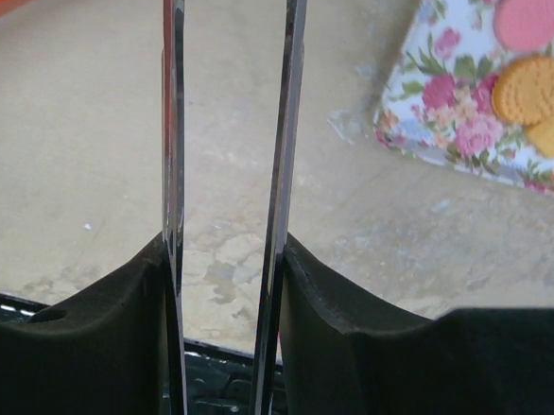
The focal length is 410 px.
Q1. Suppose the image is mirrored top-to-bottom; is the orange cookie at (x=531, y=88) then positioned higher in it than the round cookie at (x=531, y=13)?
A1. yes

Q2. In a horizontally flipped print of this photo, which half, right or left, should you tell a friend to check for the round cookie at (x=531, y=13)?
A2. left

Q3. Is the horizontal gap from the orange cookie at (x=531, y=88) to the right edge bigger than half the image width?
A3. no

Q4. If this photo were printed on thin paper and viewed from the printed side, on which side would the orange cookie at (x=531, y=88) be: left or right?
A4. right

